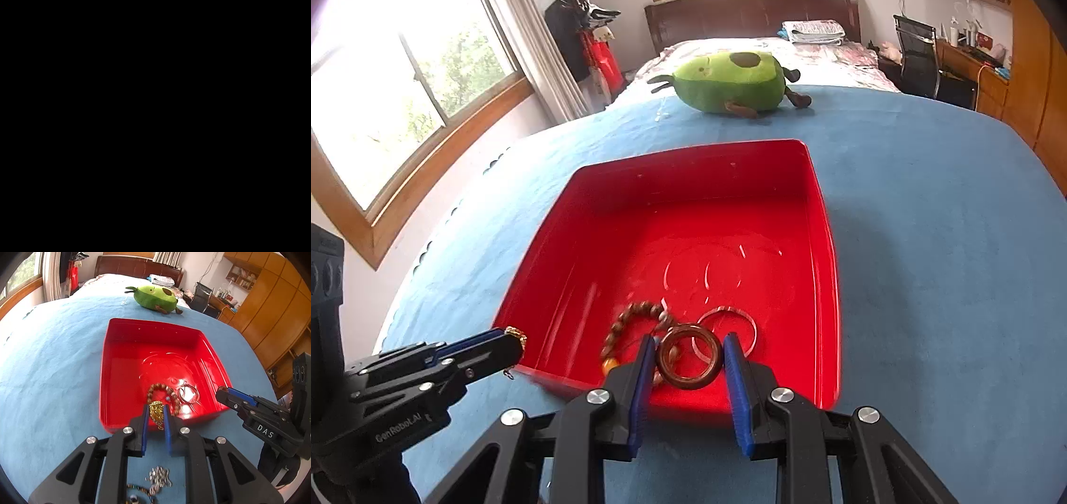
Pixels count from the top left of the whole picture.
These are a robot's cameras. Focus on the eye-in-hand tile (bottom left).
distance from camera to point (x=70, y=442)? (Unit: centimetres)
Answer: 13.6 centimetres
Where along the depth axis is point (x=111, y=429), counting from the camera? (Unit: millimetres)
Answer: 126 millimetres
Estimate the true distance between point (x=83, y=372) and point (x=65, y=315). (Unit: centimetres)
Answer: 29.0 centimetres
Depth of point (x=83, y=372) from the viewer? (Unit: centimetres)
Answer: 20.9 centimetres
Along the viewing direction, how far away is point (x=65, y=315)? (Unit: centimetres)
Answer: 28.7 centimetres
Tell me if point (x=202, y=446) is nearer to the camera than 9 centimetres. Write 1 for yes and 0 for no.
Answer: 1
